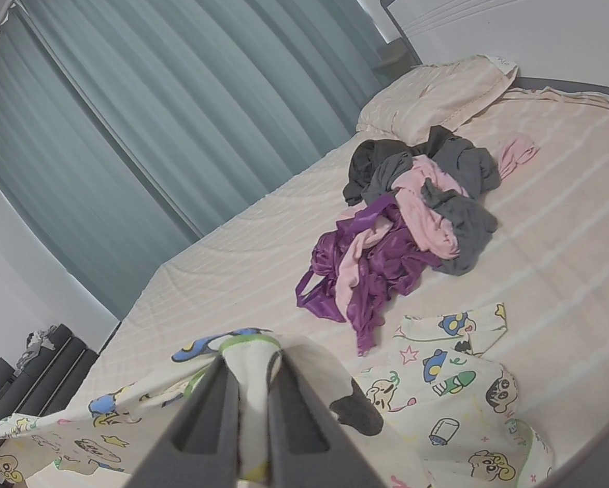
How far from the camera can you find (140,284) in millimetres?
2095

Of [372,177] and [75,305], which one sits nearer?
[372,177]

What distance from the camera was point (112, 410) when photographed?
0.291 ft

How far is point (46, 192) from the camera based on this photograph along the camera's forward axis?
1590 millimetres

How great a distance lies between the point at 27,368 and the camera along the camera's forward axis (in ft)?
4.503

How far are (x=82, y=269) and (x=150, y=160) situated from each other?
1.444 meters

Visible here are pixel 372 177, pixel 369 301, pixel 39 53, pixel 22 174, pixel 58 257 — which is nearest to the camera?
pixel 369 301

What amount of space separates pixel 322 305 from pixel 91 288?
8.882ft

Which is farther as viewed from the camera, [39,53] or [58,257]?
[58,257]

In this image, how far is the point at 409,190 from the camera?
0.500 meters

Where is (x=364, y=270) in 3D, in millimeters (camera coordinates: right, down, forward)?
(105, 47, 481)

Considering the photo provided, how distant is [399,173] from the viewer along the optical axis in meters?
0.571

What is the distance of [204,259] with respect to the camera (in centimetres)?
120.3

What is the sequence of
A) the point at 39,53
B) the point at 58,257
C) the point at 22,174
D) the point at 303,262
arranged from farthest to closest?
1. the point at 58,257
2. the point at 22,174
3. the point at 39,53
4. the point at 303,262

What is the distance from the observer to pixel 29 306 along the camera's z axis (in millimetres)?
1704

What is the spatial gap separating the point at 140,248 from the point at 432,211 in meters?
2.100

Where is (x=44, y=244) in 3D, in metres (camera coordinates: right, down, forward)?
(-2.509, 0.081, 1.864)

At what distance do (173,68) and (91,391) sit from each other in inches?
67.88

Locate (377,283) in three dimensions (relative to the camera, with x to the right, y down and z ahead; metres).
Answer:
(0.119, 0.065, 0.447)

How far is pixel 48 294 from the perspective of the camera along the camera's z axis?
178.7 cm

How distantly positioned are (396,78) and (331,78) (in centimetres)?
37.4

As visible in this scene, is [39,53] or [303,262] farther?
[39,53]

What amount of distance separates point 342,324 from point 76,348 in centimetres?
268.4
